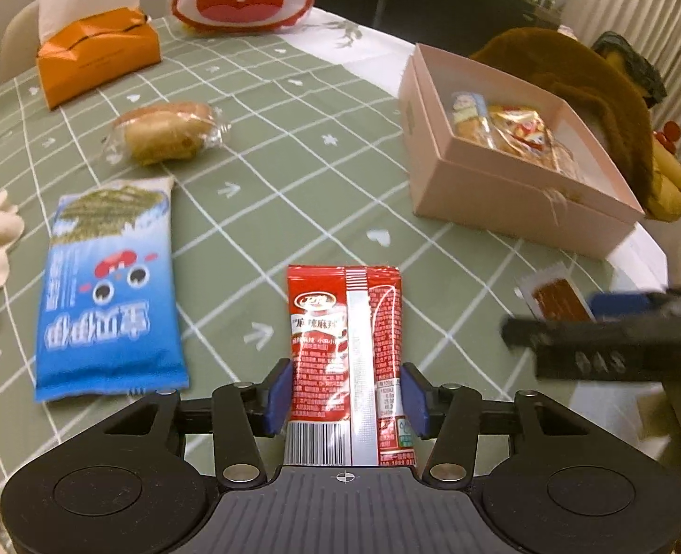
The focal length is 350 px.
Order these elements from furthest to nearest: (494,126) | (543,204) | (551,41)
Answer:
(551,41) → (494,126) → (543,204)

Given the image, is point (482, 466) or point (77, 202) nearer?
point (482, 466)

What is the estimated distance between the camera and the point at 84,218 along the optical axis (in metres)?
0.177

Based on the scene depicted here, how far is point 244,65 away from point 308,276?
0.316 metres

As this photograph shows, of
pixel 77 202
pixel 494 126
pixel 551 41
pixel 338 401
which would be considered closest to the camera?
pixel 338 401

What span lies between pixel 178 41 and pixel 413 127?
381 mm

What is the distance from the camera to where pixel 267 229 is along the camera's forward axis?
0.219m

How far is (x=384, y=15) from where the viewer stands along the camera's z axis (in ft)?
6.127

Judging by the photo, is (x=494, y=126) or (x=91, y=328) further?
(x=494, y=126)

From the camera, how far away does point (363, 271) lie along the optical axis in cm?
18.2

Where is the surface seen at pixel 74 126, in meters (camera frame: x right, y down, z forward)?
(-0.266, -0.153, 0.254)

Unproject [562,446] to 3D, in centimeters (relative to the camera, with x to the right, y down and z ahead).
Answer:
(5.0, 3.7, 6.0)

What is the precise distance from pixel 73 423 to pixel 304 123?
28.4 cm

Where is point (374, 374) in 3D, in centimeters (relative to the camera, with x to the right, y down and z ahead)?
(1.5, 4.4, 15.3)

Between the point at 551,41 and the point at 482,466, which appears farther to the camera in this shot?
the point at 551,41

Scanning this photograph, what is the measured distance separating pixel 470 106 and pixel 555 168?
106mm

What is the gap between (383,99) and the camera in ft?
1.120

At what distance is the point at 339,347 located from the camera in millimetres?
159

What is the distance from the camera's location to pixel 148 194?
0.645 ft

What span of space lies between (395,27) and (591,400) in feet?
8.015

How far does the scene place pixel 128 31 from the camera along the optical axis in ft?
0.943

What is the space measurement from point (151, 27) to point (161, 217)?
1.044 feet

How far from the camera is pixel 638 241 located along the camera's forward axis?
0.309 metres
